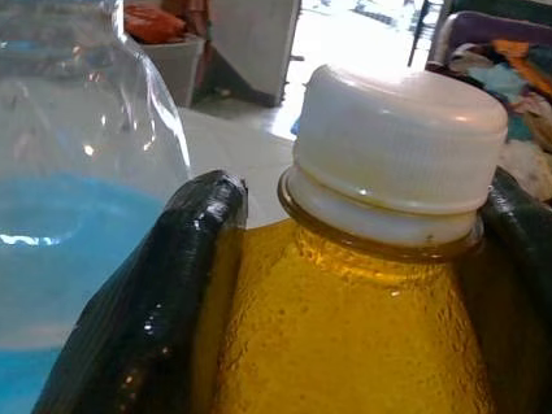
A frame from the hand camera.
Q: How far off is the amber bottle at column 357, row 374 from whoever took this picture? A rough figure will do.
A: 3 inches.
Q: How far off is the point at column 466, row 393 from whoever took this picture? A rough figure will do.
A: 3 inches.
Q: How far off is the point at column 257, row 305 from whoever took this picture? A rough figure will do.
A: 3 inches.
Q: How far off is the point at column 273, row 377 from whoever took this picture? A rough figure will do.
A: 3 inches.
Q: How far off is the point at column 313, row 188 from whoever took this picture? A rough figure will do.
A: 3 inches.
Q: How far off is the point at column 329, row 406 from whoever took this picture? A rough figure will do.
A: 3 inches.
